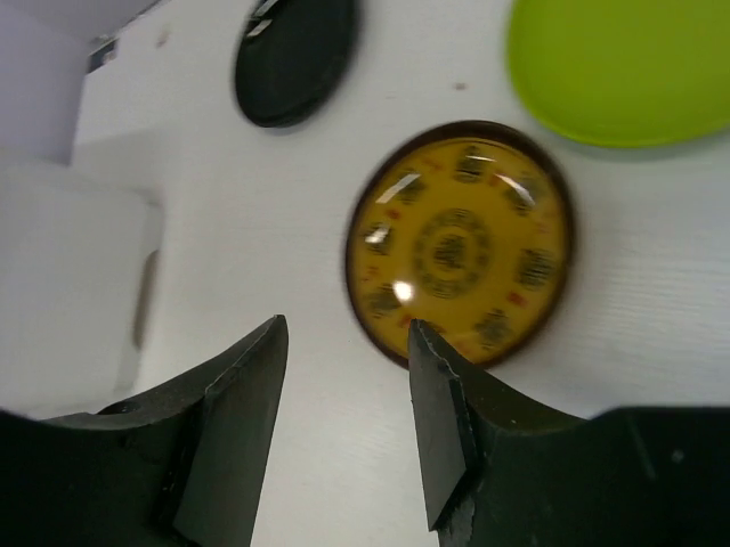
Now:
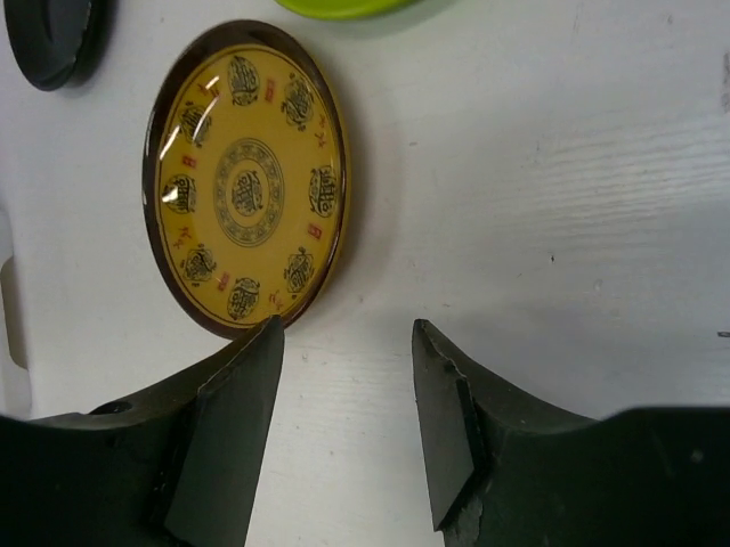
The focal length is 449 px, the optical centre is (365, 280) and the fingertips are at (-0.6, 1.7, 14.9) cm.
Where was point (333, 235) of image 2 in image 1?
[542, 307]
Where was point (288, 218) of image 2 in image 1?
[490, 282]
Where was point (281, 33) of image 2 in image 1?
[528, 140]
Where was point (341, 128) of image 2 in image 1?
[572, 225]
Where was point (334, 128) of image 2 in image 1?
[564, 223]
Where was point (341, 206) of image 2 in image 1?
[559, 287]
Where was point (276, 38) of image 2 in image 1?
[523, 142]
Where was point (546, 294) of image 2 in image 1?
out of view
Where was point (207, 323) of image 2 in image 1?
[385, 352]
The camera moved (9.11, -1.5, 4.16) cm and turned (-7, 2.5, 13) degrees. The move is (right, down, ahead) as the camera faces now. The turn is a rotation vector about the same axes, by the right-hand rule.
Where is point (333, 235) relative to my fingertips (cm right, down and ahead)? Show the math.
Match in image 1: (542, 307)
Lens distortion: small
With the camera's turn undone = (542, 307) rotated by (7, -2.5, -13) degrees = (516, 215)
Shift in x = 516 - 333 = 183 px
Pixels from centre = 516 - 365 = 151 px
Depth = (focal length * move right - pixels from centre * move ahead) / shift = (449 * 9.11 - 151 * 4.16) / 183 = (4090.39 - 628.16) / 183 = 3462.23 / 183 = 18.9 cm
Right of the camera = (x - centre x) * depth / focal length = (333 - 365) * 18.9 / 449 = -1.3 cm
Down from the camera = (y - centre y) * depth / focal length = (235 - 280) * 18.9 / 449 = -1.9 cm
From the fingertips = (right, down, depth) - fingertips = (-1.3, -1.9, 18.9) - (-0.6, 1.7, 14.9) = (-0.7, -3.6, 4.0) cm
Between the fingers? no
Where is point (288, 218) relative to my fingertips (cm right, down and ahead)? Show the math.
Match in image 1: (490, 282)
Lens distortion: small
With the camera's turn undone = (490, 282) rotated by (7, -2.5, -13) degrees = (462, 202)
Shift in x = 462 - 288 = 174 px
Pixels from centre = 462 - 365 = 97 px
Depth = (focal length * move right - pixels from centre * move ahead) / shift = (449 * 9.11 - 97 * 4.16) / 174 = (4090.39 - 403.52) / 174 = 3686.87 / 174 = 21.2 cm
Right of the camera = (x - centre x) * depth / focal length = (288 - 365) * 21.2 / 449 = -3.6 cm
Down from the camera = (y - centre y) * depth / focal length = (218 - 280) * 21.2 / 449 = -2.9 cm
From the fingertips = (right, down, depth) - fingertips = (-3.6, -2.9, 21.2) - (-0.6, 1.7, 14.9) = (-3.0, -4.6, 6.3) cm
Between the fingers? no
